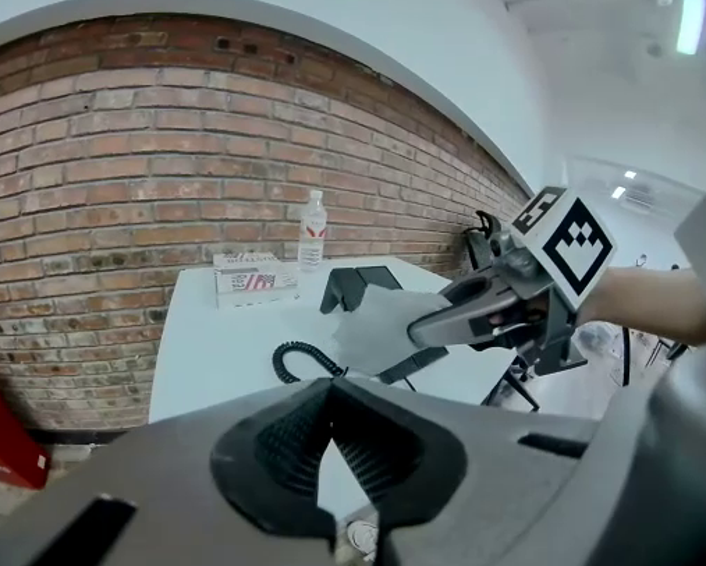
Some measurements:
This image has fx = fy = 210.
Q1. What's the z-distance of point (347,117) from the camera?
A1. 58.4 centimetres

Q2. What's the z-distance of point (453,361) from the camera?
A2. 32.3 centimetres

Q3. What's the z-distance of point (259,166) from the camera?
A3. 49.7 centimetres

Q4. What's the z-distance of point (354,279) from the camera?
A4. 33.6 centimetres

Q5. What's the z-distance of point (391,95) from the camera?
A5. 63.8 centimetres

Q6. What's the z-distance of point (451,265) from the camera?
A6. 132.0 centimetres

